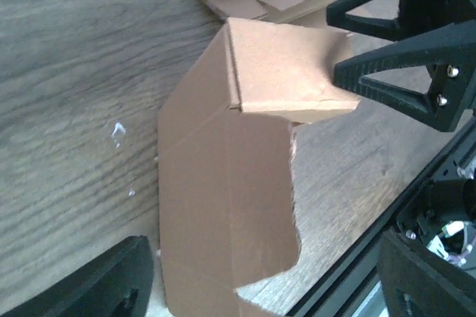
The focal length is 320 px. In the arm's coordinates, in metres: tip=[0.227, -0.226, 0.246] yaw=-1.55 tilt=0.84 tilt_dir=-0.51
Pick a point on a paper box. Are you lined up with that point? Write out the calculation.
Paper box: at (259, 81)
Spot straight below the gripper: (141, 233)
Error right in the image: about 0.027 m
Error up in the image: about 0.083 m
Image right, in the arm's axes = (cos(yaw), sin(yaw)) = (cos(-1.55), sin(-1.55)) = (0.021, -1.000)
Image up, in the arm's axes = (-sin(yaw), cos(yaw)) = (1.000, 0.021)
Move = error right * image right + error up * image up = 0.027 * (0.021, -1.000) + 0.083 * (1.000, 0.021) = (0.084, -0.025) m
Goal = tip + move = (0.227, -0.226) + (0.084, -0.025) = (0.311, -0.251) m
Distance to move = sqrt(0.084^2 + (-0.025)^2) = 0.088 m
Lined up (within 0.02 m)? 0.088 >= 0.02, so no
